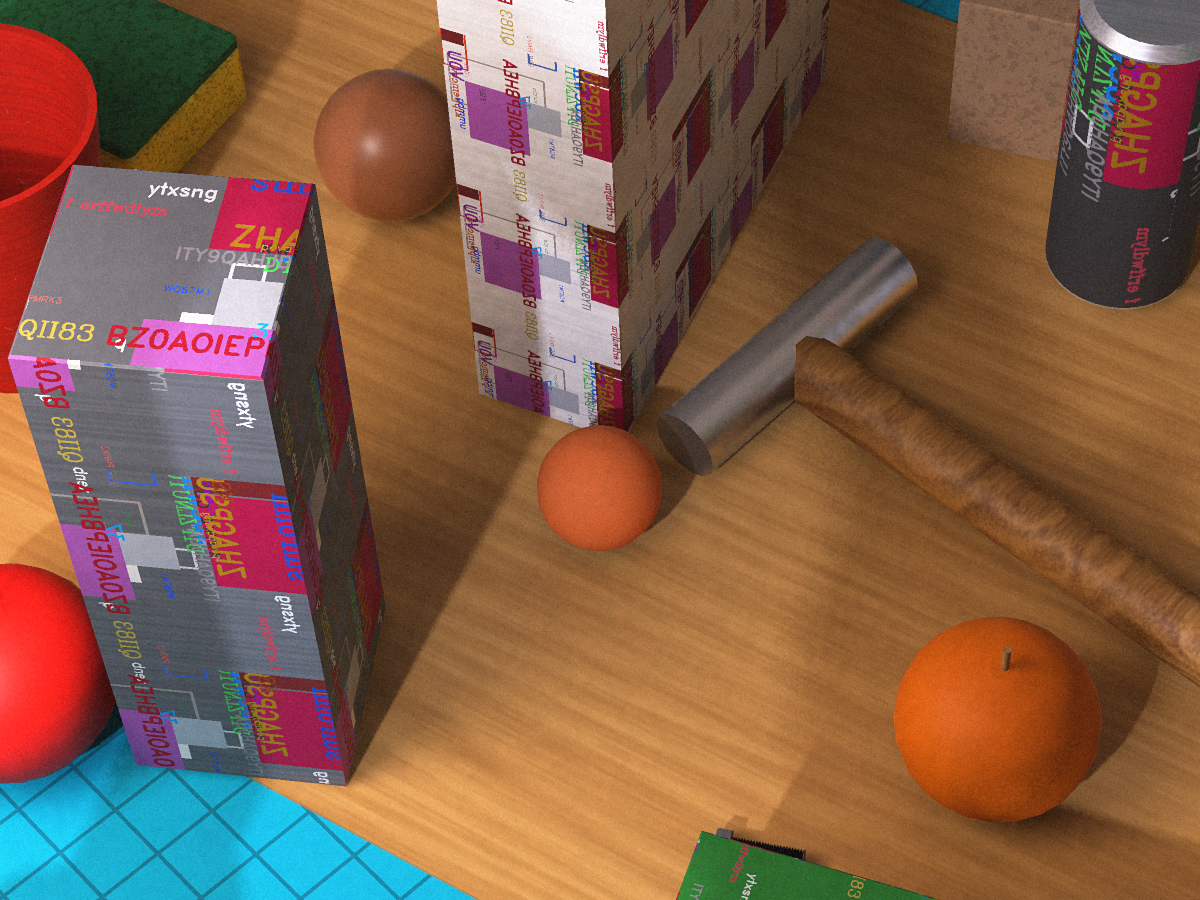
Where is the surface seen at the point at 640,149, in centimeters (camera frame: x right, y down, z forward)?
(1.3, -9.7, 92.1)

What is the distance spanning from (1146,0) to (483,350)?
0.26 m

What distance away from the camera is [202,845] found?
0.92 metres

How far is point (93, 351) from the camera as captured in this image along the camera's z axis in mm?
769

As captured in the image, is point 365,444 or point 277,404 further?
point 365,444

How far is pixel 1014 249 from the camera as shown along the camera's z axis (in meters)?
1.06

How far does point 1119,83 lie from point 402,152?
0.26 metres

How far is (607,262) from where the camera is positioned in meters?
0.94

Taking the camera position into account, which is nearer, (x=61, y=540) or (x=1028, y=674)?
(x=1028, y=674)

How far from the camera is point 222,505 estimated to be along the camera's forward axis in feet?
2.66

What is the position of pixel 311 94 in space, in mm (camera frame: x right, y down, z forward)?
(-113, -140, 1123)

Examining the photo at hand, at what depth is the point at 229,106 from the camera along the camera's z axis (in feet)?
3.65

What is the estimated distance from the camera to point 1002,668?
34.63 inches

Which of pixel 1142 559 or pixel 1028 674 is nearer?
pixel 1028 674

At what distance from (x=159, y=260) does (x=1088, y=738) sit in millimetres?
323

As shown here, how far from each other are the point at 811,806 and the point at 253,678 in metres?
0.18

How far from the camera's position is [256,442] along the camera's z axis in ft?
2.58
